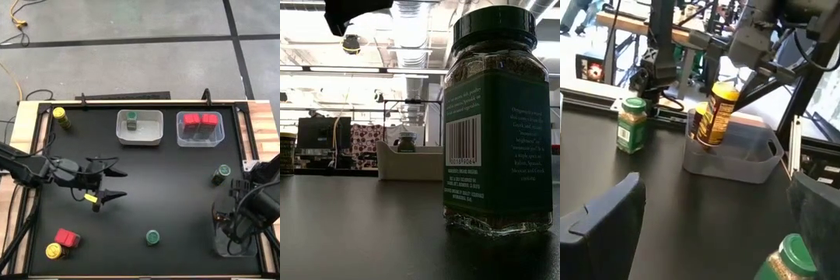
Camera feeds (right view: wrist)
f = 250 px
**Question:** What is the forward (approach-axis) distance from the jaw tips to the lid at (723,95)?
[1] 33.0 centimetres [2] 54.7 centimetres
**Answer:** 1

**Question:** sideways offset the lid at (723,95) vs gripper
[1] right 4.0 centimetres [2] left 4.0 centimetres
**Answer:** 1

